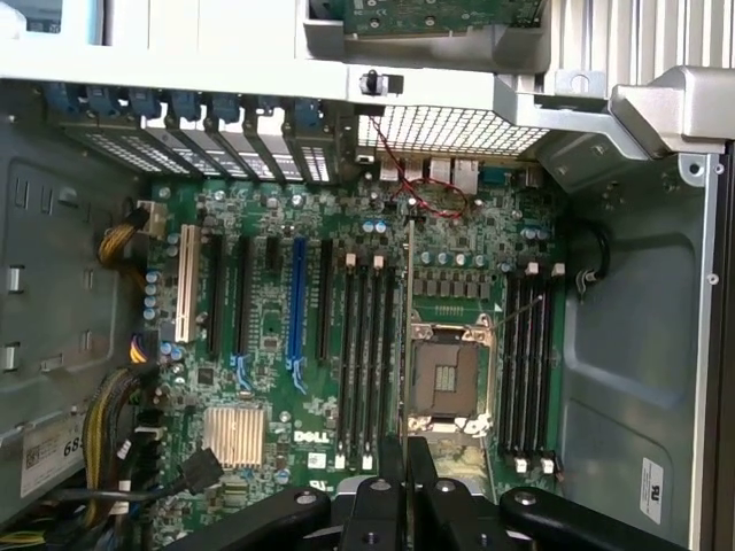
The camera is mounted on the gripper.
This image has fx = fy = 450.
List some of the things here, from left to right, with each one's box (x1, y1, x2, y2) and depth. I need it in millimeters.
metal computer case: [0, 45, 735, 546], 223 mm
black cable connector: [51, 449, 224, 502], 291 mm
yellow black cable bundle: [83, 364, 155, 528], 259 mm
yellow black cable bundle: [98, 208, 149, 288], 275 mm
black cable connector: [124, 207, 150, 231], 287 mm
green circuit board: [146, 174, 564, 545], 341 mm
silver heatsink: [203, 406, 265, 468], 338 mm

